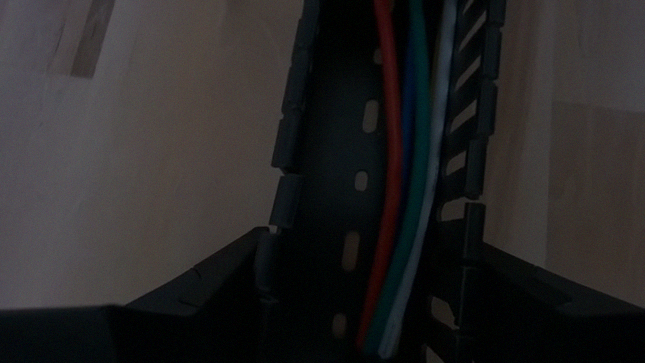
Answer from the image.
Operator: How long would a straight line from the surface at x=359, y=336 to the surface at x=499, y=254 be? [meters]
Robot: 0.050
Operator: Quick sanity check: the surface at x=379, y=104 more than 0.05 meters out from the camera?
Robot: Yes
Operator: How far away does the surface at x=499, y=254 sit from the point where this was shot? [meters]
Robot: 0.081
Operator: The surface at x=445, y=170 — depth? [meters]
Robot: 0.101
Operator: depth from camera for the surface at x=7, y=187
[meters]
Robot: 0.118
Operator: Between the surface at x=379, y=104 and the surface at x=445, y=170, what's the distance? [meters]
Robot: 0.033
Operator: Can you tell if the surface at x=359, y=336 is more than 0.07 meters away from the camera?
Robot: Yes
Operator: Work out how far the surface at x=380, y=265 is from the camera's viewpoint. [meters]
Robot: 0.101
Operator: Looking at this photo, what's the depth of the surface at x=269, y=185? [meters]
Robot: 0.119
